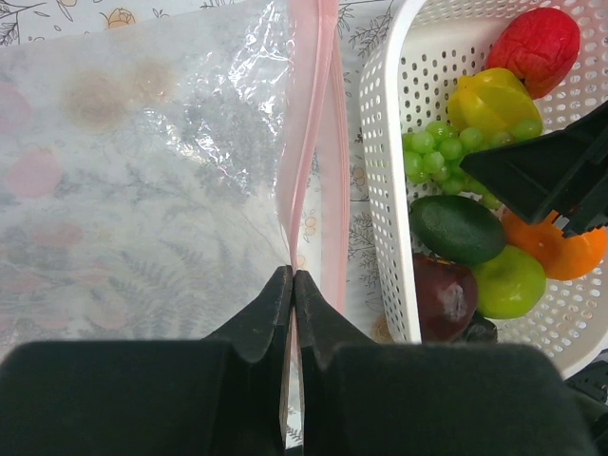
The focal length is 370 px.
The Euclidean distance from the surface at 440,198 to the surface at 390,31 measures 14.4 centimetres.
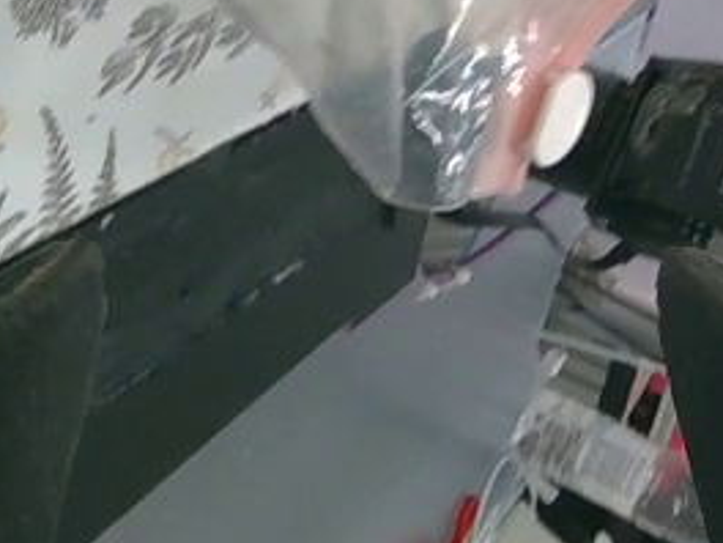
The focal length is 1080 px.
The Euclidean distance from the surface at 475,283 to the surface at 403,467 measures 11.7 centimetres.
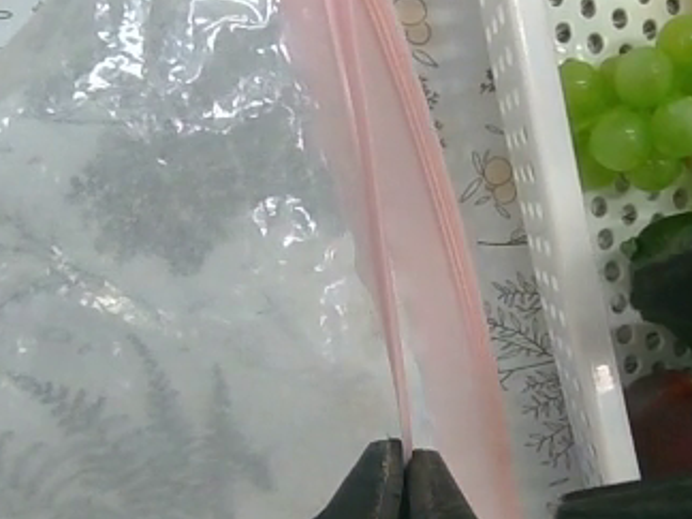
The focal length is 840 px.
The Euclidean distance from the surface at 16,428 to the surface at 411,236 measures 14.2 centimetres.
